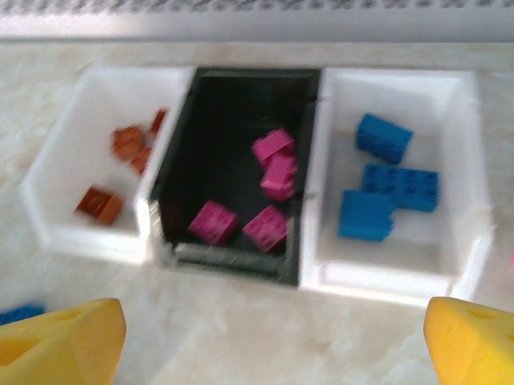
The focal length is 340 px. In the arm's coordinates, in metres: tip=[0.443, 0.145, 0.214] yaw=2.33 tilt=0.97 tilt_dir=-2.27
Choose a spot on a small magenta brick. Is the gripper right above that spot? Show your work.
Small magenta brick: at (214, 224)
Going straight down, the gripper lands at: (317, 354)
Error right in the picture ≈ -0.083 m
Error up in the picture ≈ 0.105 m
Picture right, in the arm's axes = (cos(yaw), sin(yaw)) = (cos(2.33), sin(2.33)) = (-0.688, 0.725)
Picture up, in the arm's axes = (-sin(yaw), cos(yaw)) = (-0.725, -0.688)
Move = error right · picture right + error up · picture up = -0.083 · (-0.688, 0.725) + 0.105 · (-0.725, -0.688) = (-0.019, -0.132) m
Goal = tip + move = (0.443, 0.145) + (-0.019, -0.132) = (0.424, 0.013) m
Distance to move = √((-0.019)² + (-0.132)²) = 0.133 m
Lined up (within 0.02 m)? 0.133 ≥ 0.02, so no
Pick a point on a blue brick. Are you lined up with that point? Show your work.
Blue brick: at (413, 188)
Going straight down, the gripper lands at: (317, 354)
Error right in the picture ≈ 0.092 m
Error up in the picture ≈ 0.126 m
Picture right, in the arm's axes = (cos(yaw), sin(yaw)) = (cos(2.33), sin(2.33)) = (-0.688, 0.725)
Picture up, in the arm's axes = (-sin(yaw), cos(yaw)) = (-0.725, -0.688)
Move = error right · picture right + error up · picture up = 0.092 · (-0.688, 0.725) + 0.126 · (-0.725, -0.688) = (-0.155, -0.020) m
Goal = tip + move = (0.443, 0.145) + (-0.155, -0.020) = (0.288, 0.125) m
Distance to move = √((-0.155)² + (-0.020)²) = 0.156 m
Lined up (within 0.02 m)? 0.156 ≥ 0.02, so no
